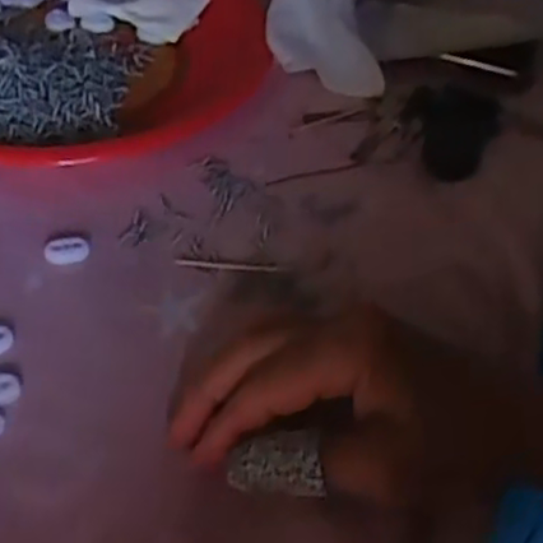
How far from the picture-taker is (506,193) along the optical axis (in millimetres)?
511

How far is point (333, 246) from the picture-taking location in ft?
1.51

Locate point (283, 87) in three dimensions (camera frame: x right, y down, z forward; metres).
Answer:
(0.008, -0.116, 0.560)

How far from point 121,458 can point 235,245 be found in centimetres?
13.7

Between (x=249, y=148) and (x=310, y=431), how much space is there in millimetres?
221

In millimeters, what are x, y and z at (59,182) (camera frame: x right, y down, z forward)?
(-113, -47, 473)

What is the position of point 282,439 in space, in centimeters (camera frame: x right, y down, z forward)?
(0.4, 6.5, 34.2)

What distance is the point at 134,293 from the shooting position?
436 mm

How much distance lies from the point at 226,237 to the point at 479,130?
0.604 ft

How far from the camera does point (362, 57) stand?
547 millimetres

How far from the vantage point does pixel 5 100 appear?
0.51 metres

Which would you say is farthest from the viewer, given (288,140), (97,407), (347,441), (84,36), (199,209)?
(84,36)

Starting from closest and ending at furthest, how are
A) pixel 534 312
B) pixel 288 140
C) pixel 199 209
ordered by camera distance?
pixel 534 312 < pixel 199 209 < pixel 288 140

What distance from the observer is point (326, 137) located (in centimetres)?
53.6

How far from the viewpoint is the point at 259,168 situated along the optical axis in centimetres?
50.9

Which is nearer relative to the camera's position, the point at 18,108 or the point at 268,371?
the point at 268,371

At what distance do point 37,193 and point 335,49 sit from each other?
210 millimetres

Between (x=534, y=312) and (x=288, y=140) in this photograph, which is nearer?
(x=534, y=312)

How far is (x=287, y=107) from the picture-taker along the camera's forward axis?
54.9cm

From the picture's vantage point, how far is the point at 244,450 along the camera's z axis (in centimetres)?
34.5

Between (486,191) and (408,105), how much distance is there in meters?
0.08

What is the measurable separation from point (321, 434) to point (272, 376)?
0.098 feet

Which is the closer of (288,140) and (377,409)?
(377,409)
